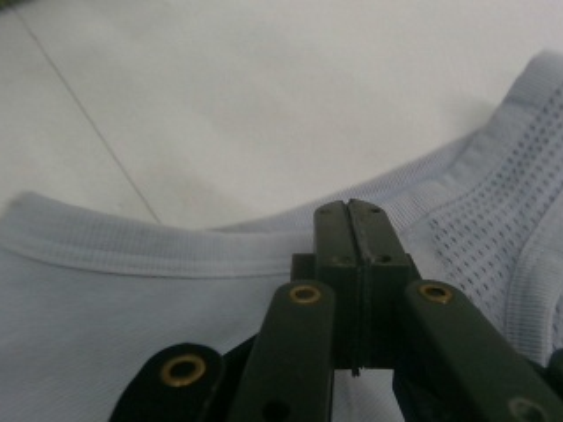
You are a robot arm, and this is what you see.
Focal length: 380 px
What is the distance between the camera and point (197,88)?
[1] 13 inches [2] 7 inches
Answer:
2
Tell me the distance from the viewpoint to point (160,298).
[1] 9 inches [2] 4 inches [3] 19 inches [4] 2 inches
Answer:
2
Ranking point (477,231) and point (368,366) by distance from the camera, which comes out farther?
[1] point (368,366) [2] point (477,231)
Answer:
2
